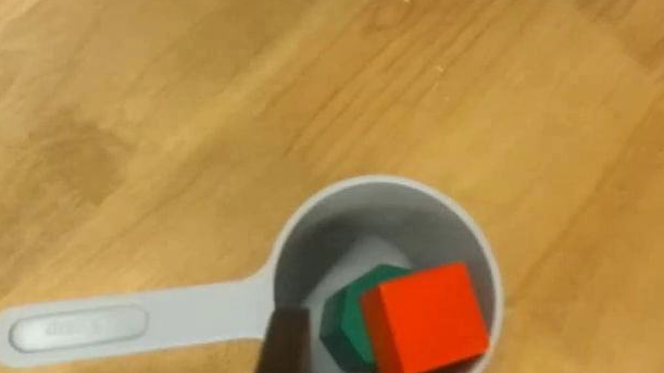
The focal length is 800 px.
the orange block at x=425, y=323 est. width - 40 millimetres
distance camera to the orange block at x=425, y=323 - 270 millimetres
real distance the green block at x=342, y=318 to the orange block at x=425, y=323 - 35 millimetres
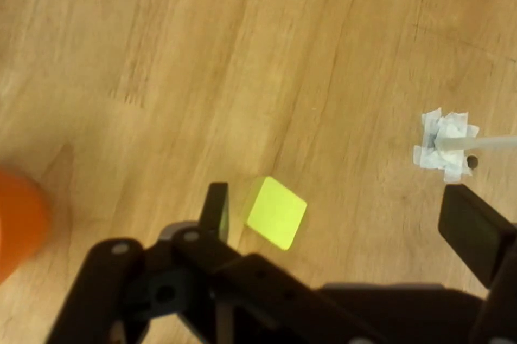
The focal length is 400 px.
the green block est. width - 28 millimetres
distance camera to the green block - 216 millimetres
